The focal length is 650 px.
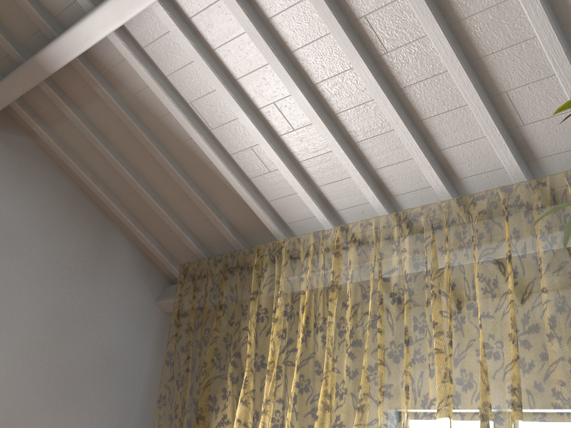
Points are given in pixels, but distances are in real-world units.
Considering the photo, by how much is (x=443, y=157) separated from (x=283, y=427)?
1117 centimetres

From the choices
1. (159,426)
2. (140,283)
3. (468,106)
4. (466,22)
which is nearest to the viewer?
(466,22)

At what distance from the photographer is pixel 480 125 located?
3120 mm

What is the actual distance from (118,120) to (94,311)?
1.54 m

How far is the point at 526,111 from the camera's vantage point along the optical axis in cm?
303

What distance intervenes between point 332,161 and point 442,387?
15.2 m

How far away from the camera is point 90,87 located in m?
4.25

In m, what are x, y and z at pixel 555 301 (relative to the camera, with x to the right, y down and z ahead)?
(4.41, 1.43, 10.46)

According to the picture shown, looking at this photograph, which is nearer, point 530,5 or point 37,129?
point 530,5

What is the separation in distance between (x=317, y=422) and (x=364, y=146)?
50.7 feet

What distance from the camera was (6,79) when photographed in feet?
13.5

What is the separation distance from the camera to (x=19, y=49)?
13.8 feet

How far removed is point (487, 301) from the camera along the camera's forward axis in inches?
445

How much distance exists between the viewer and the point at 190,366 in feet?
50.2

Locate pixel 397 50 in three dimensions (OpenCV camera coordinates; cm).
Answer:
(53, -78, 310)

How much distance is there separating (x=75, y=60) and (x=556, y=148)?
2.80 m

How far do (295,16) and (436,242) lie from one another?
30.3ft

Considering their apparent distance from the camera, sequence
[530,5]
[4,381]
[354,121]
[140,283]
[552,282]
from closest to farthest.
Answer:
[530,5] < [354,121] < [4,381] < [140,283] < [552,282]

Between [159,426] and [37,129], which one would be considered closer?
[37,129]

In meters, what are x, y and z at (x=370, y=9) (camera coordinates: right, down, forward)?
(0.39, -0.95, 3.01)

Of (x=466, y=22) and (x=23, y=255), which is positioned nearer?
(x=466, y=22)

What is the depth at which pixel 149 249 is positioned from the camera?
5.21m

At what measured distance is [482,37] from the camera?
287 cm
